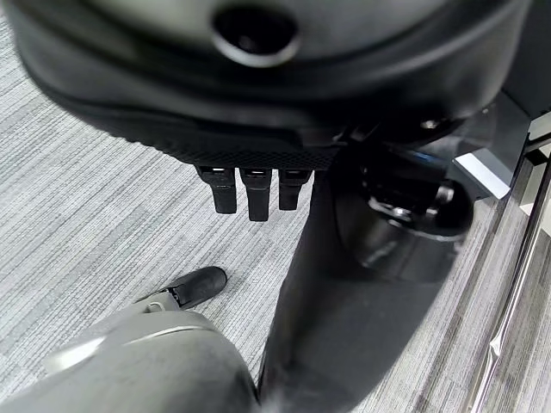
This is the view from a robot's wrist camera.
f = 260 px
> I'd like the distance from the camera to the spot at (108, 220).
Approximately 54.9 cm
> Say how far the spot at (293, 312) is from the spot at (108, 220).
Approximately 61.3 cm
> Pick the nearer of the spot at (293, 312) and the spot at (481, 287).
The spot at (293, 312)
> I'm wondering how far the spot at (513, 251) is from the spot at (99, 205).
Approximately 120.0 cm
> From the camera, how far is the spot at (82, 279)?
Approximately 51.6 cm
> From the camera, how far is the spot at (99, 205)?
Approximately 54.9 cm
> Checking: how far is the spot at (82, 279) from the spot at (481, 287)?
Approximately 104.2 cm
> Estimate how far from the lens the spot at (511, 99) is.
Approximately 77.5 cm
